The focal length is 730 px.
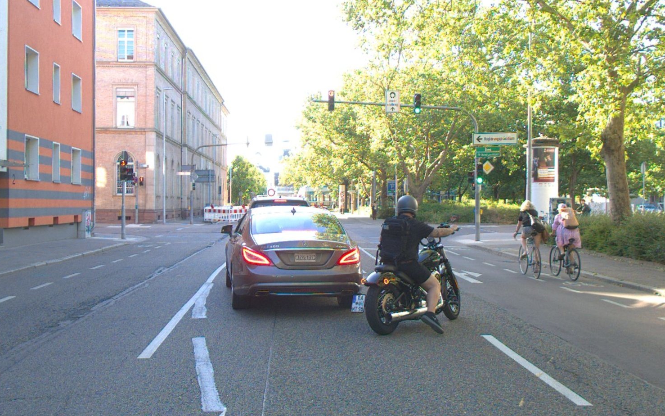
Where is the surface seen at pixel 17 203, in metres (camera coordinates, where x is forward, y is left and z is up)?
(22.01, 9.72, 0.13)

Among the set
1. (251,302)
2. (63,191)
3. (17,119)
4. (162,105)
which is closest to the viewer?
(251,302)

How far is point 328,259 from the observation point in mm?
9731

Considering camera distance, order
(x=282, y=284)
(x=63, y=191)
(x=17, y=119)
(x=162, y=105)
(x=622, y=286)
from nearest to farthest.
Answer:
(x=282, y=284)
(x=622, y=286)
(x=17, y=119)
(x=63, y=191)
(x=162, y=105)

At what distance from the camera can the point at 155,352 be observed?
7475mm

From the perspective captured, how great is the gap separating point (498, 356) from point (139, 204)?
4262 centimetres

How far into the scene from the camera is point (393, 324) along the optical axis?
8648 mm

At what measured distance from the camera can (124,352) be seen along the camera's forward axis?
24.6 feet

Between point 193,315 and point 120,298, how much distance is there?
2.44 metres

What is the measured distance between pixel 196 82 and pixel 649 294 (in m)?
58.3

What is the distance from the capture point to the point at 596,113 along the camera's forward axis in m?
20.7

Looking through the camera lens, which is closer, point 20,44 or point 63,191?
point 20,44

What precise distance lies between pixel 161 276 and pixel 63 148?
13413mm

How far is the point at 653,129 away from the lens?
26755 mm

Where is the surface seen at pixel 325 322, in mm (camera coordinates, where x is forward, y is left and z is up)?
(9281, 95, -1387)

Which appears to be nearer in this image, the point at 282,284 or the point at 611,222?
the point at 282,284

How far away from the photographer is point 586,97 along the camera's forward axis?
20.7 m

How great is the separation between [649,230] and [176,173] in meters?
43.4

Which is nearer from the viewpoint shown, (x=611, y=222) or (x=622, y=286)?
(x=622, y=286)

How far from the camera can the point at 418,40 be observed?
23813 millimetres

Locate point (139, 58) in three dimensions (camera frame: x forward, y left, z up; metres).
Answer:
(47.55, 12.79, 9.45)

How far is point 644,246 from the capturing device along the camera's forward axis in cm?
1871

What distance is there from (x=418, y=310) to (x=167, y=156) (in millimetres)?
45858
